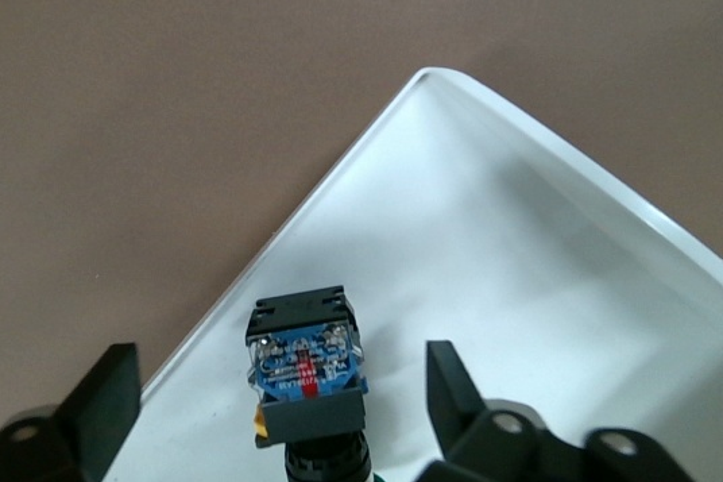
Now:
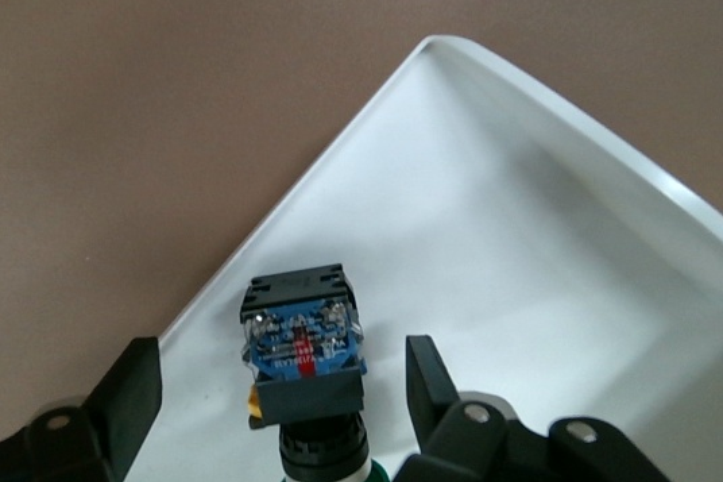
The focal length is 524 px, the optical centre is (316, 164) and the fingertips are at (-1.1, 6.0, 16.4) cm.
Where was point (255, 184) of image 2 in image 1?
[259, 202]
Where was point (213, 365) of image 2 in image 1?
[221, 383]
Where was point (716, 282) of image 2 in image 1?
[700, 298]
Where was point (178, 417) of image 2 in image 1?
[187, 434]
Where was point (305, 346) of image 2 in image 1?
[308, 368]
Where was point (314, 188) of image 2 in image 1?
[316, 213]
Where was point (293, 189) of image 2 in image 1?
[295, 216]
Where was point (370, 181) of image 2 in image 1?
[368, 206]
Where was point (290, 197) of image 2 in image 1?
[292, 223]
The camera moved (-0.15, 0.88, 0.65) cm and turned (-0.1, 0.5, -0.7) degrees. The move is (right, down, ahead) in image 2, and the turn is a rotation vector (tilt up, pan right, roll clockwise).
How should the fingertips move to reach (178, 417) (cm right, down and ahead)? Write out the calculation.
Same point in image 1: (187, 434)
Lens distortion: small
Without the rotation = (187, 434) rotated by (0.1, -0.5, 0.7) degrees = (179, 432)
Disparity in y = 432 − 417 = 15 px
Pixels from centre = 432 − 164 = 268 px
Depth = (focal length × move down − pixels from centre × move ahead) / disparity = (524 × 0.88 − 268 × 0.65) / 15 = (461.12 − 174.2) / 15 = 286.92 / 15 = 19.1 cm
Right of the camera = (x − centre x) × depth / focal length = (178 − 316) × 19.1 / 524 = -5.0 cm
Down from the camera = (y − centre y) × depth / focal length = (417 − 164) × 19.1 / 524 = 9.2 cm
From the fingertips = (right, down, depth) − fingertips = (-5.0, 9.2, 19.1) − (-1.1, 6.0, 16.4) = (-3.9, 3.2, 2.7) cm
Between the fingers? no
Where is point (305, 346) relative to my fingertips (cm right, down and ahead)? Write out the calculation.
Same point in image 1: (308, 368)
Lens distortion: small
Without the rotation = (308, 368) rotated by (0.1, -0.5, 0.7) degrees = (301, 367)
Disparity in y = 367 − 346 = 21 px
Pixels from centre = 367 − 164 = 203 px
Depth = (focal length × move down − pixels from centre × move ahead) / disparity = (524 × 0.88 − 203 × 0.65) / 21 = (461.12 − 131.95) / 21 = 329.17 / 21 = 15.7 cm
Right of the camera = (x − centre x) × depth / focal length = (305 − 316) × 15.7 / 524 = -0.3 cm
Down from the camera = (y − centre y) × depth / focal length = (346 − 164) × 15.7 / 524 = 5.5 cm
From the fingertips = (right, down, depth) − fingertips = (-0.3, 5.5, 15.7) − (-1.1, 6.0, 16.4) = (0.8, -0.5, -0.7) cm
Between the fingers? yes
